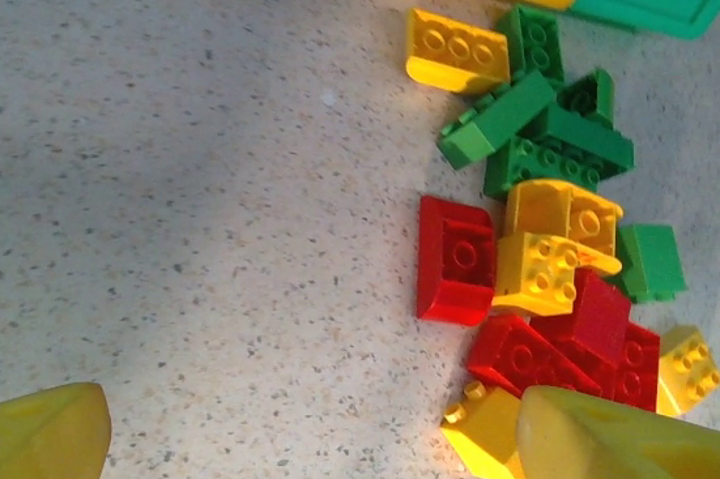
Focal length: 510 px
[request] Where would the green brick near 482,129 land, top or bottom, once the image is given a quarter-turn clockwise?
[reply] bottom
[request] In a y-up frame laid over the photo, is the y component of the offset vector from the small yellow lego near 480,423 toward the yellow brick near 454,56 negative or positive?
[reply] positive
